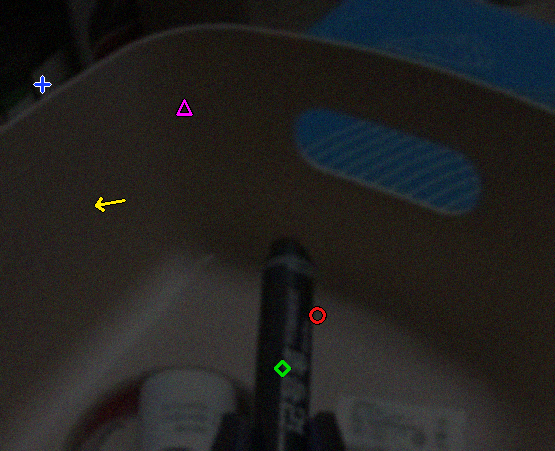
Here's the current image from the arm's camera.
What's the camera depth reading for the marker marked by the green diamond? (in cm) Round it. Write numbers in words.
Thirteen centimetres
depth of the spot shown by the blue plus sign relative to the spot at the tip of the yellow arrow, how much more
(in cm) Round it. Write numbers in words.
Seventy-four centimetres
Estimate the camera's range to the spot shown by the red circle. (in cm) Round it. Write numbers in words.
Twenty-nine centimetres
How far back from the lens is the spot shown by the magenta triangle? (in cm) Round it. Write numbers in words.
Twenty-six centimetres
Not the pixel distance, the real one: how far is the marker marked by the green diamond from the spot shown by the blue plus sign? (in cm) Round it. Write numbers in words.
Ninety-nine centimetres
